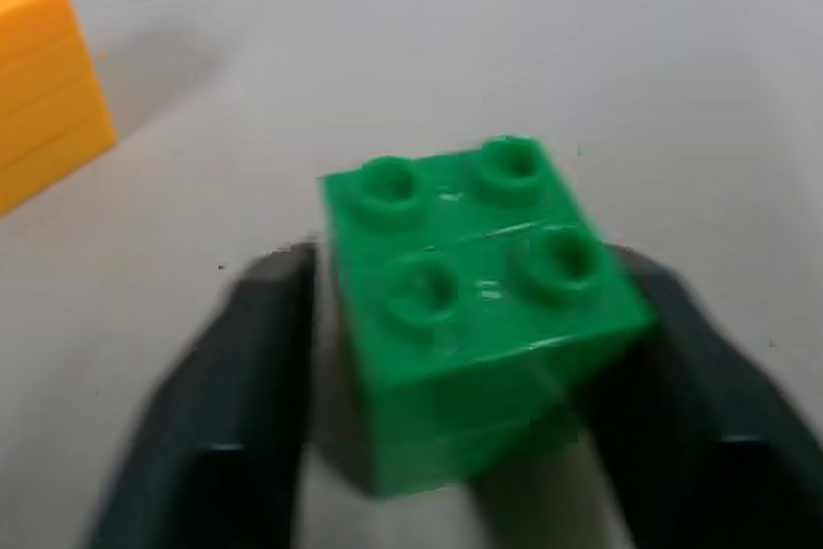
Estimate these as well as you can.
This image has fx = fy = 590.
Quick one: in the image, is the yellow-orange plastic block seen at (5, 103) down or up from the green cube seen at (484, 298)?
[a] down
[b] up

b

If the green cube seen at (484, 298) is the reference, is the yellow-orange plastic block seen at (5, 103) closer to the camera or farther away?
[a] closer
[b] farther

b

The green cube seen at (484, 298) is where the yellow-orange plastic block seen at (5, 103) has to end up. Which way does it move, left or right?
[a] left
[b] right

b

